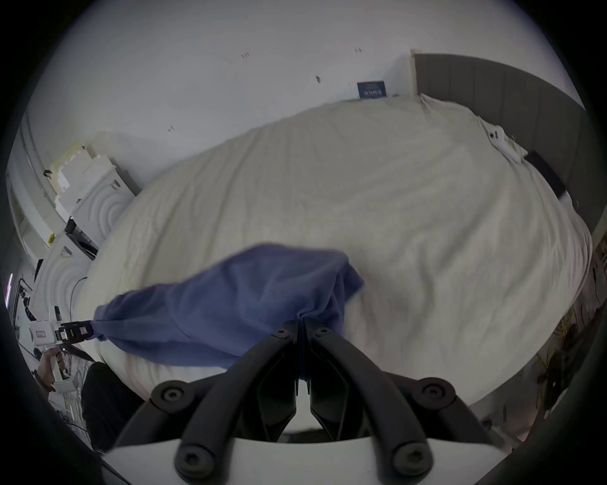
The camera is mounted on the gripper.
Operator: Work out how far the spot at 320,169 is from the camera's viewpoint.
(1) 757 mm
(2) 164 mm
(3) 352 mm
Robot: 3
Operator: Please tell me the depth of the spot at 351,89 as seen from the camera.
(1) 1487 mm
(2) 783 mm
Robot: 2
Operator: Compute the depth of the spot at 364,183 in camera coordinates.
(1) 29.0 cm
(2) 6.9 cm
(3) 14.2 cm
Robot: 1
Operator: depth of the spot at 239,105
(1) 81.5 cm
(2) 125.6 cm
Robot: 1
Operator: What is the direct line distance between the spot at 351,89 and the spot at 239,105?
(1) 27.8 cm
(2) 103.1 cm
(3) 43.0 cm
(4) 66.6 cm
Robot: 4
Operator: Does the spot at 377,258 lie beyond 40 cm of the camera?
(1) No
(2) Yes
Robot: 1
